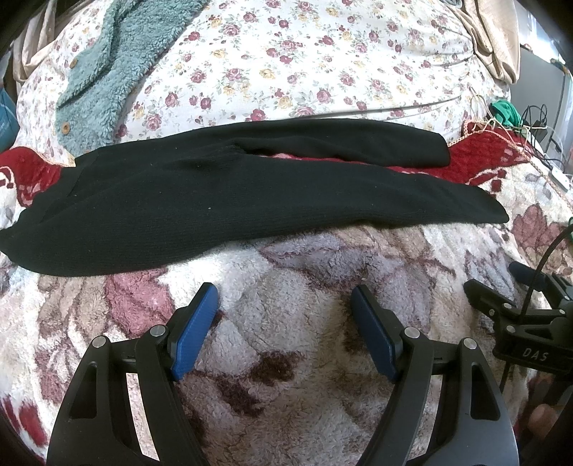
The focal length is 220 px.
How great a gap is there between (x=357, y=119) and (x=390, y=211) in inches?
9.23

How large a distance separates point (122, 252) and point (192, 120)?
28.4 centimetres

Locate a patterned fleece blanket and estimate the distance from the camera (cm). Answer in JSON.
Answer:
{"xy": [287, 358], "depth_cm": 9.3}

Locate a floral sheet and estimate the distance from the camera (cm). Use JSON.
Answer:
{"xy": [287, 65], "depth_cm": 29.8}

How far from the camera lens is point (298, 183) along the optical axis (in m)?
0.173

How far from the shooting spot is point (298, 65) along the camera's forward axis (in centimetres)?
30.0

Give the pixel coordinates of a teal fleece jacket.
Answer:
(104,79)

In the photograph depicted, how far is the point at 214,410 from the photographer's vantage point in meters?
0.071

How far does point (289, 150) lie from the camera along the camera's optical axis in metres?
0.280

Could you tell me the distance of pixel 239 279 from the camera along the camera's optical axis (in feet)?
0.416

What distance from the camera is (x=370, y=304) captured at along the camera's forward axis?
0.297 feet

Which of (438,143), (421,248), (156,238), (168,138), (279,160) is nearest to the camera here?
(156,238)

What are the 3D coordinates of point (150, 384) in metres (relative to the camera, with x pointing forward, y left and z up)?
(0.045, 0.040, -0.045)

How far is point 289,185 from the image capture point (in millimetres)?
169

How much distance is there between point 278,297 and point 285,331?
0.068 ft

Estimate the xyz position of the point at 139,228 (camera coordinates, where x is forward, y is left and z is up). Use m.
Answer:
(0.124, 0.095, 0.004)

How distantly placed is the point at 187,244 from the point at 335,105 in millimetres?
327

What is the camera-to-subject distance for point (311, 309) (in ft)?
0.368

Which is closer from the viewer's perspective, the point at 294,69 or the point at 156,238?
the point at 156,238

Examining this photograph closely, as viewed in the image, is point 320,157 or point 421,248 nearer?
point 421,248
